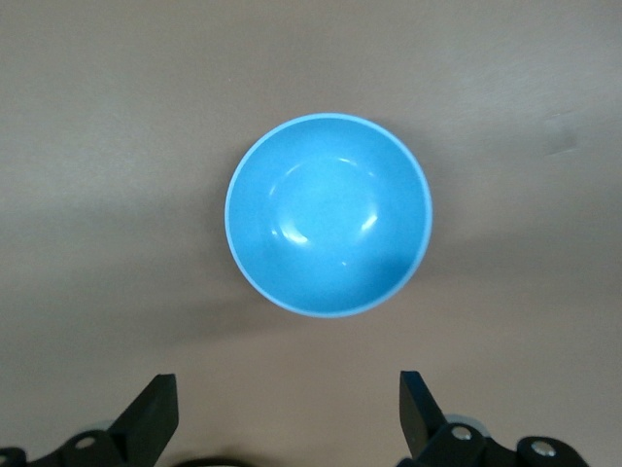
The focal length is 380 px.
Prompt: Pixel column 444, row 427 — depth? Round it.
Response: Approximately 0.11 meters.

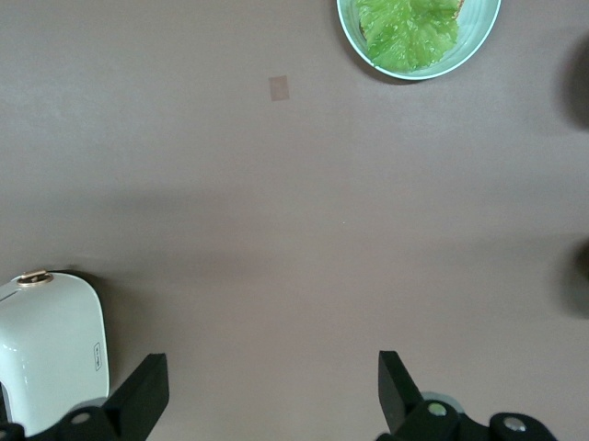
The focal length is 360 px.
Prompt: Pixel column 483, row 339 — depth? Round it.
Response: Approximately 0.55 meters.

